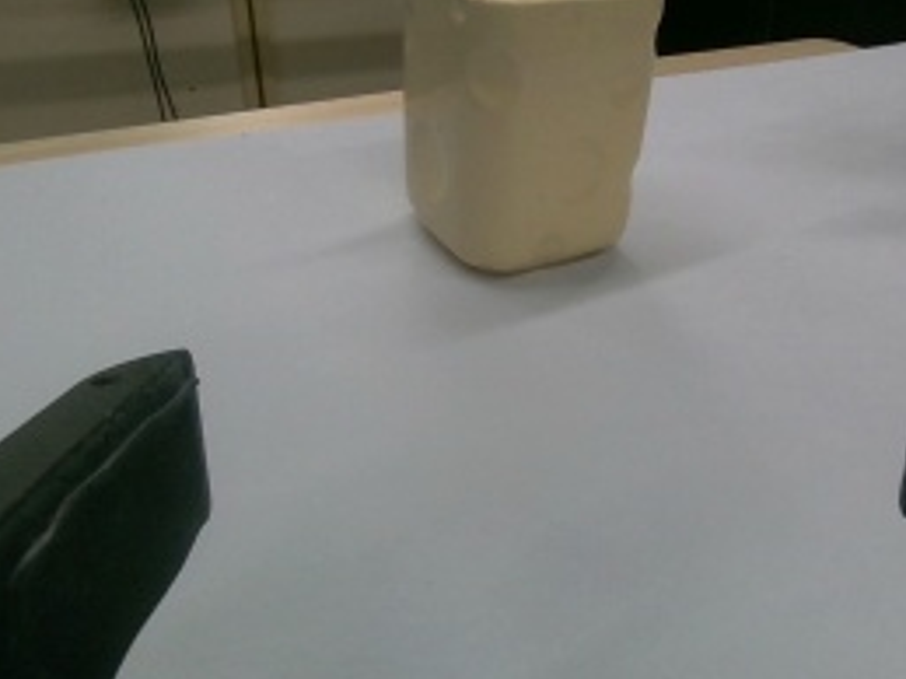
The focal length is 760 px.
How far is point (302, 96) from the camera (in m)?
1.532
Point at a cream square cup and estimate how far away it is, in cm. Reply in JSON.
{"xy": [529, 110], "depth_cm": 26.8}
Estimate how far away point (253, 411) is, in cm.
24.3
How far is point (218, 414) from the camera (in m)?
0.240
